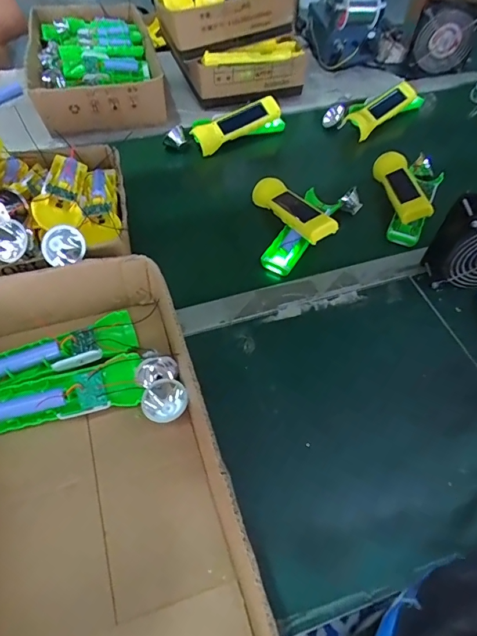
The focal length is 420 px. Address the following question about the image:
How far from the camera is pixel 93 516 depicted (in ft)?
1.215

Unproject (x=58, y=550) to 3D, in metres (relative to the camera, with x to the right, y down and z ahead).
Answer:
(-0.152, 0.197, 0.353)

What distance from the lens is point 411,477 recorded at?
1.362ft

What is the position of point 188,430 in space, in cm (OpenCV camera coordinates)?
(-5.0, 11.2, 41.5)

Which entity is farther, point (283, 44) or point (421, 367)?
point (283, 44)

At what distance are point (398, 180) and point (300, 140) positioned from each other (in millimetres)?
260

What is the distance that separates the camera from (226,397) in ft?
1.509

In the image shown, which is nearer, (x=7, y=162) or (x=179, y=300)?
(x=7, y=162)

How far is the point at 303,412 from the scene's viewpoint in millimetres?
448

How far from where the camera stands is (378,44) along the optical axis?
87.7cm

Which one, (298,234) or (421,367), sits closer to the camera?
(421,367)

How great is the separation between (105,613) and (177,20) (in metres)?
0.823

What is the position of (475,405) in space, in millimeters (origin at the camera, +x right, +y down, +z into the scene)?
(254, 94, 446)

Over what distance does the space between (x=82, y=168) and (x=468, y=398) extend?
569 millimetres

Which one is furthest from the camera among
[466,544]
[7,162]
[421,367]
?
[7,162]

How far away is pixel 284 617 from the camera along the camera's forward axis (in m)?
0.336

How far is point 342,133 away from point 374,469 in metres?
0.613

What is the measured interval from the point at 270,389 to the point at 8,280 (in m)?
0.295

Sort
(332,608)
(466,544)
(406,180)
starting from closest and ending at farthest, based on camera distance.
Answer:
(332,608) → (466,544) → (406,180)

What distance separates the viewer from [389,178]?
0.629 meters

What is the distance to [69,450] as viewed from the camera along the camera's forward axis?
0.406m

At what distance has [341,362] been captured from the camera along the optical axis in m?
0.474

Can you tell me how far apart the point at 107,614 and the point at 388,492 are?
27.5 cm
